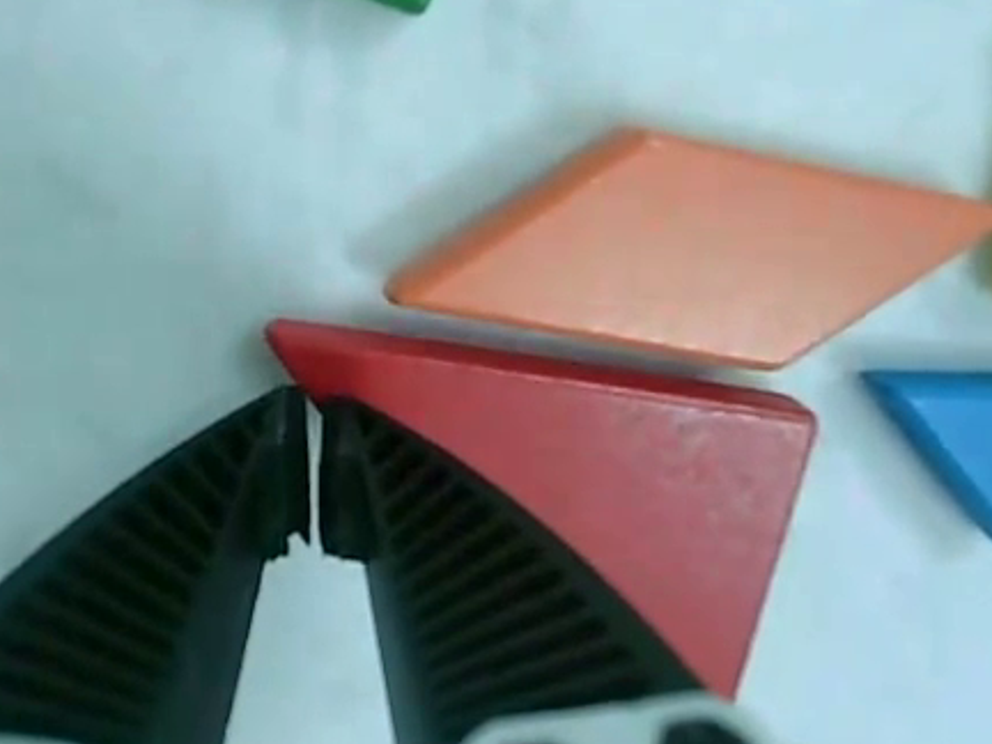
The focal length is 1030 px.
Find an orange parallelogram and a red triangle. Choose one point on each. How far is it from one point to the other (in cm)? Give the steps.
Orange parallelogram: pixel (699, 242), depth: about 13.6 cm
Red triangle: pixel (605, 485), depth: about 14.3 cm
Difference across the image: about 3.5 cm
Depth difference = 14.3 - 13.6 = 0.7 cm
Straight-line distance = sqrt(difference across the image^2 + depth difference^2) = sqrt(3.5^2 + 0.7^2) = 3.6 cm
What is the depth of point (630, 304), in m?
0.138
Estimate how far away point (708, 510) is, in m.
0.145
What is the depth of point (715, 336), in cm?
14.0
